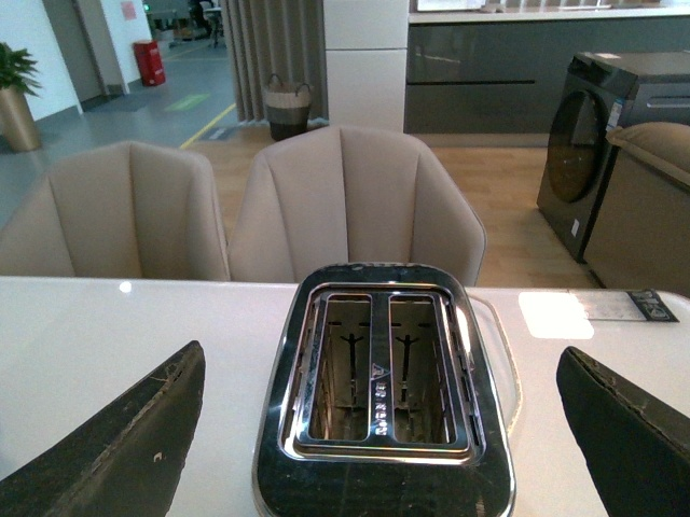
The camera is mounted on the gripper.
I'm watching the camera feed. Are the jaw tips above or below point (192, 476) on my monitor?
above

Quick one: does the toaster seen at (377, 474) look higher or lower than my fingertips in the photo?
lower

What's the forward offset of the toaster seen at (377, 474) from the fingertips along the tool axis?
about 6.8 cm

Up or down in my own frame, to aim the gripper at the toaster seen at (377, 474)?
down

